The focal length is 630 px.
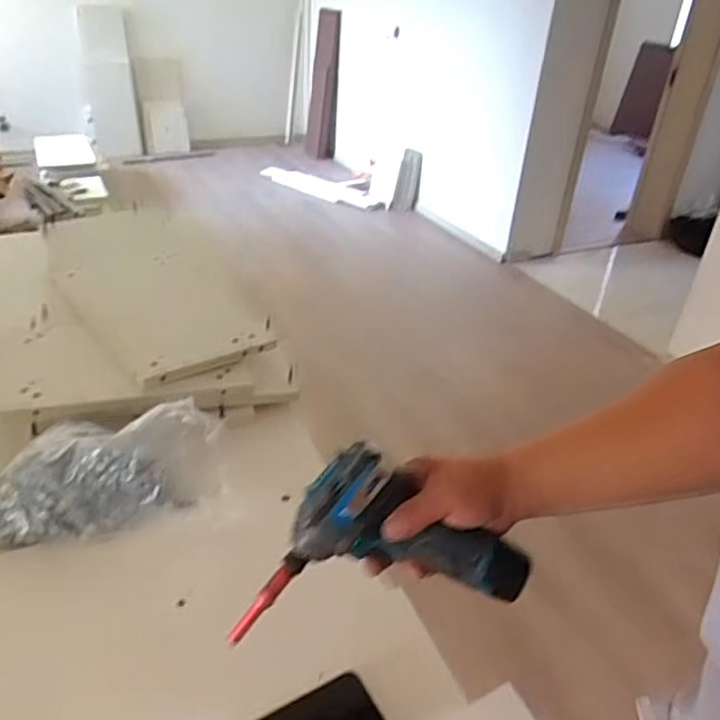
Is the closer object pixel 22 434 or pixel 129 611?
pixel 129 611

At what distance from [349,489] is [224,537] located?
12.26 inches

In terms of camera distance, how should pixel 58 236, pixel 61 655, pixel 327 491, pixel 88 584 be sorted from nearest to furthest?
pixel 327 491
pixel 61 655
pixel 88 584
pixel 58 236

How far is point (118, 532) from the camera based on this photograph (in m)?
0.761

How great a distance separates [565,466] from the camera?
0.552 meters

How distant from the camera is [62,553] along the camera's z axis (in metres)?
0.733

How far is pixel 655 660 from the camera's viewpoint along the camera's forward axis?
154.5cm

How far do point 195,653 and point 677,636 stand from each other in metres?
1.358

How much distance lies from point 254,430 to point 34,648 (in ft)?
1.279

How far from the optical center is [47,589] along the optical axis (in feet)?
2.264

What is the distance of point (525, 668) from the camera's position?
1.525 metres

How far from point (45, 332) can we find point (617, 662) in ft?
4.888

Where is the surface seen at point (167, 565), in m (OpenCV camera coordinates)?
(-0.223, 0.239, 0.725)

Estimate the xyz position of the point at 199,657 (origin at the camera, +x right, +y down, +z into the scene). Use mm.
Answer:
(-169, 314, 661)

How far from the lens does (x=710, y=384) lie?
523 mm

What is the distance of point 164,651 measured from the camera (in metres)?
0.658

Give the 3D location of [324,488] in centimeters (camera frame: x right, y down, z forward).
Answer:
(-2.9, 10.8, 52.4)

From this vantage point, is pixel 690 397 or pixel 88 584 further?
pixel 88 584

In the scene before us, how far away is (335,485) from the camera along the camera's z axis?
52.2 centimetres

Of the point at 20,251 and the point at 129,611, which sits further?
the point at 20,251

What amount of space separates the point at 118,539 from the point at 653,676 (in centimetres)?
139.0

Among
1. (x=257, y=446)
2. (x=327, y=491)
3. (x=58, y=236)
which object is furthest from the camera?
(x=58, y=236)

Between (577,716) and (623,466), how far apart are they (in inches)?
49.34
